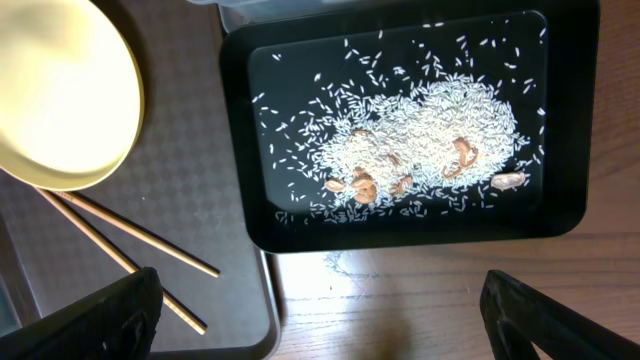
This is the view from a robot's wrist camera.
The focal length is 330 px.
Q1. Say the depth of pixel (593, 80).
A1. ~22.8 centimeters

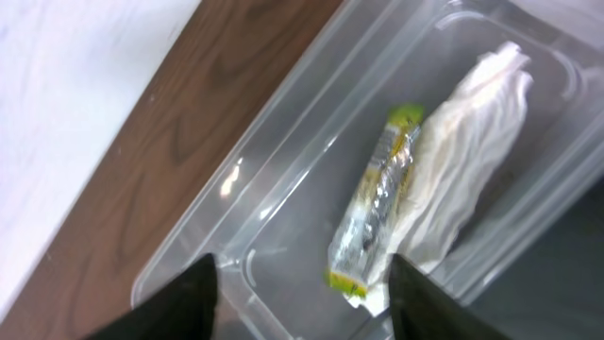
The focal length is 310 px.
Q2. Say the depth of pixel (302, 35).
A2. ~28.9 centimeters

